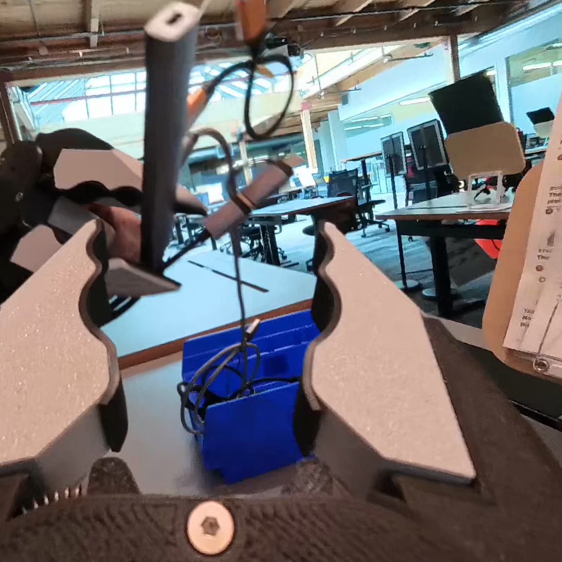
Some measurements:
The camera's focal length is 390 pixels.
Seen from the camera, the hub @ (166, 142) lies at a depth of 4.6 inches.
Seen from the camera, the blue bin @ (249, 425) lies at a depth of 17.1 inches.
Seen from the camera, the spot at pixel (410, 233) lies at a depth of 94.3 inches.
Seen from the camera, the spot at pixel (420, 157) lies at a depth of 116.5 inches.
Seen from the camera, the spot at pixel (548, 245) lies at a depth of 17.9 inches.
